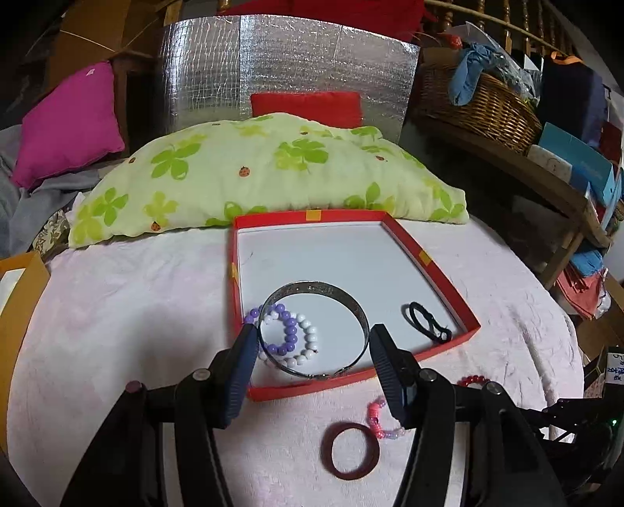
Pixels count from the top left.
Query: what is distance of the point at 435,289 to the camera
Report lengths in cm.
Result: 31
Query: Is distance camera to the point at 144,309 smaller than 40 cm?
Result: yes
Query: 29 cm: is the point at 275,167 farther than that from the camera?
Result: yes
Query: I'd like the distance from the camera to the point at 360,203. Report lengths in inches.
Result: 16
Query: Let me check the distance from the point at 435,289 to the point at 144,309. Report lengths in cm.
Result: 38
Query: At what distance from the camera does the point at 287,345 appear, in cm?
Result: 22
